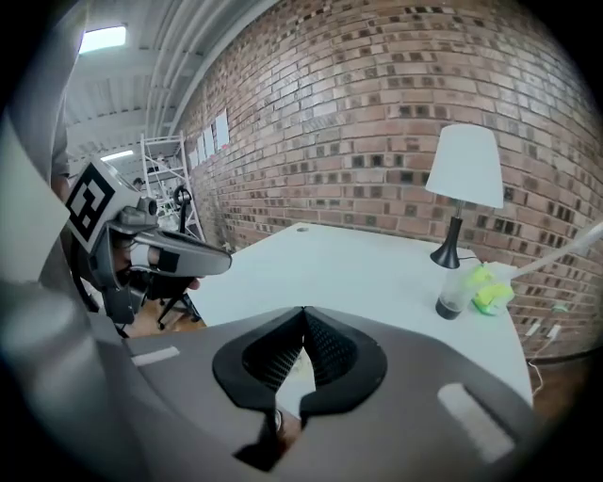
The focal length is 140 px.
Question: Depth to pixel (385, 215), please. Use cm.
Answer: 51.7

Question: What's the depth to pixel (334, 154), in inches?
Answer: 21.5

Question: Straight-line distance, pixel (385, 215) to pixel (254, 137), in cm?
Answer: 85.3

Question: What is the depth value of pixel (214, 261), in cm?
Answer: 13.6

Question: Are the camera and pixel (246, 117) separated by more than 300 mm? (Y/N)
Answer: Y.

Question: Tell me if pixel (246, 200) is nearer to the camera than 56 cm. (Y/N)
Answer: N.

